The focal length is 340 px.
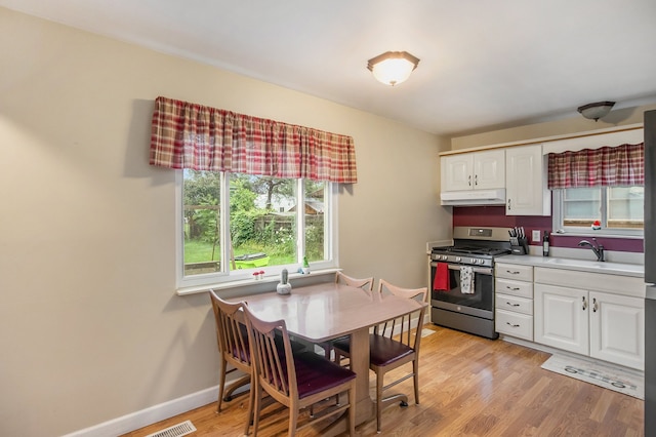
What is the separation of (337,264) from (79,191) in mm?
2183

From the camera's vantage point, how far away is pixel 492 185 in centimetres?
411

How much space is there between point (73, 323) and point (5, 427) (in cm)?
58

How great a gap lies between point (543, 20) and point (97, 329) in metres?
3.20

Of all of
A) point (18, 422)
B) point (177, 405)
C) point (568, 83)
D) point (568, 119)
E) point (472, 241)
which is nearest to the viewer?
point (18, 422)

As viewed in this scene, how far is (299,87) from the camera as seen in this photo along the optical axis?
9.92ft

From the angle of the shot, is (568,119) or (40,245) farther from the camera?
(568,119)

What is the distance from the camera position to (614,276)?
3.02 metres

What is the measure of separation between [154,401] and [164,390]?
0.28 feet

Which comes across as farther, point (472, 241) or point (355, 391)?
point (472, 241)

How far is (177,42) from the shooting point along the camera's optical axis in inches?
88.7

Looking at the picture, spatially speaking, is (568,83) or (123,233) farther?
(568,83)

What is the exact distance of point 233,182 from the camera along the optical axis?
2762 millimetres

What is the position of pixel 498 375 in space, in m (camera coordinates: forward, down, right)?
(2.98, 1.36, 1.48)

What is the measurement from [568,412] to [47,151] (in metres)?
3.77

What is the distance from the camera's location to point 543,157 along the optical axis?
3.74 m

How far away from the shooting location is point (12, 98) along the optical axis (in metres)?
1.87

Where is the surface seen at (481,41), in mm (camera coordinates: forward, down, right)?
(2201, -1130, 980)

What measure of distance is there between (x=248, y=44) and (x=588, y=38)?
7.09 ft

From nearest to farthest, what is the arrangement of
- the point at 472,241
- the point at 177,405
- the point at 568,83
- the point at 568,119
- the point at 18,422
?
the point at 18,422 → the point at 177,405 → the point at 568,83 → the point at 568,119 → the point at 472,241

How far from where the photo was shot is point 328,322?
2070 millimetres

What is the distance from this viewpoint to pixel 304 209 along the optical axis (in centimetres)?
325

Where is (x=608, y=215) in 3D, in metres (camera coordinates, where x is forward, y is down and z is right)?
(3.58, -0.03, 2.92)
